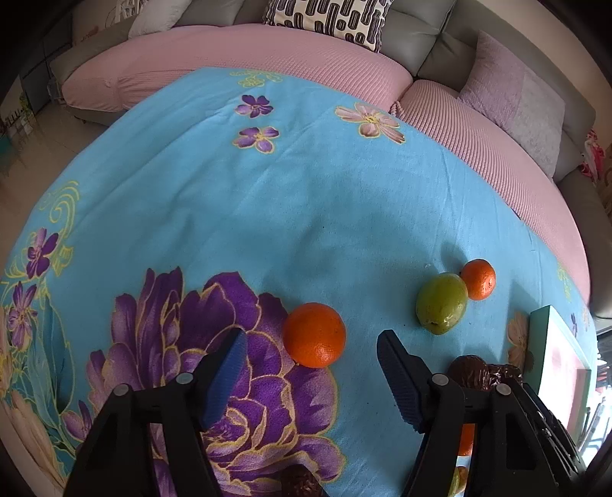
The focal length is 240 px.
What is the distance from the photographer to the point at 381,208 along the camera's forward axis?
18.2cm

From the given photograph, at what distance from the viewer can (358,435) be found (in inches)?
4.54

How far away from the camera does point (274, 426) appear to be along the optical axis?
0.362 feet

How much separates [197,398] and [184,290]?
79 millimetres

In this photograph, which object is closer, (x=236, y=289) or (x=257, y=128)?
(x=236, y=289)

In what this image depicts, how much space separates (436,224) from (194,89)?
320mm

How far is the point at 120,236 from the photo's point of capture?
4.96 inches

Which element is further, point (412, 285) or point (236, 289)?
point (412, 285)

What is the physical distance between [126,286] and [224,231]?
0.078 m

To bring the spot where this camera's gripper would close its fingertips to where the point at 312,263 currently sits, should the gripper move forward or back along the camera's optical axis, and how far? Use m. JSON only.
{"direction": "forward", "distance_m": 0.023}

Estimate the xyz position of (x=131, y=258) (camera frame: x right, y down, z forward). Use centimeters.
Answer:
(-12.0, -0.7, 12.4)

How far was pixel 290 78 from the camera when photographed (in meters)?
0.240

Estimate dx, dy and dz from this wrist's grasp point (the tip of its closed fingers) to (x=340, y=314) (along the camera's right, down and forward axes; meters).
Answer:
(0.019, -0.007, 0.014)

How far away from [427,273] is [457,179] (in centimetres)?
14.8

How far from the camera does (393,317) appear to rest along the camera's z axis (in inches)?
5.91

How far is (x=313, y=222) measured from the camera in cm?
16.5

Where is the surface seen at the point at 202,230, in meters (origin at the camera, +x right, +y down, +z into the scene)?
(-0.072, -0.026, 0.144)

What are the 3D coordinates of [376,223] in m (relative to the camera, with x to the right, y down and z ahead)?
(0.052, -0.036, 0.176)

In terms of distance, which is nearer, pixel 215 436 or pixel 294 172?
pixel 215 436

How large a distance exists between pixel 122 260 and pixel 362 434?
192 mm

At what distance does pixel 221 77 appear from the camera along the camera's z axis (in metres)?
0.222

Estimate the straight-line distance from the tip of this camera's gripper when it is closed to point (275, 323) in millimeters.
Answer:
20

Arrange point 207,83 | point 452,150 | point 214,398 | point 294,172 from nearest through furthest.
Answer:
point 214,398
point 294,172
point 207,83
point 452,150

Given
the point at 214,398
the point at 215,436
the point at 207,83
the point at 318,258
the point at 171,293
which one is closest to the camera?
the point at 214,398

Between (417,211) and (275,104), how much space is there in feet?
0.615

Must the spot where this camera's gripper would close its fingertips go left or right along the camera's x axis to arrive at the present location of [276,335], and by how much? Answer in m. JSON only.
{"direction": "left", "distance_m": 0.019}

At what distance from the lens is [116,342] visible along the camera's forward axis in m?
0.104
